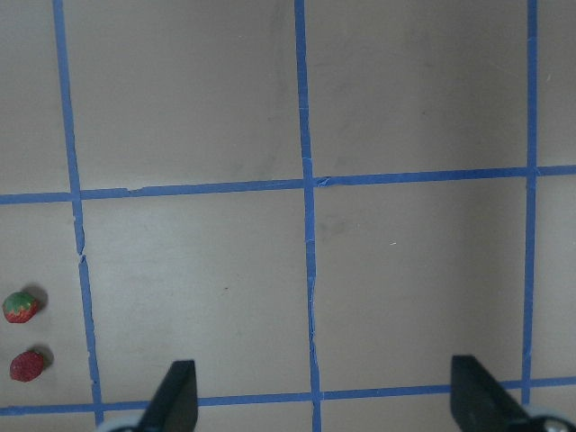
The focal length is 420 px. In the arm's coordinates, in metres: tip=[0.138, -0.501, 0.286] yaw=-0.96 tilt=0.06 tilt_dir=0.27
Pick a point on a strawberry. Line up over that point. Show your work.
Strawberry: at (21, 306)
Spot straight below the gripper: (298, 257)
Error right in the image ≈ -0.290 m
Error up in the image ≈ -0.042 m
Image right, in the arm's axes = (cos(yaw), sin(yaw)) = (cos(-0.96), sin(-0.96)) = (0.574, -0.819)
Image up, in the arm's axes = (-sin(yaw), cos(yaw)) = (0.819, 0.574)
Move = error right × image right + error up × image up = -0.290 × (0.574, -0.819) + (-0.042) × (0.819, 0.574) = (-0.201, 0.213) m
Goal = tip + move = (0.138, -0.501) + (-0.201, 0.213) = (-0.063, -0.288) m
Distance to move = √((-0.201)² + 0.213²) = 0.293 m
Lined up before moving (within 0.02 m)? 0.293 ≥ 0.02, so no
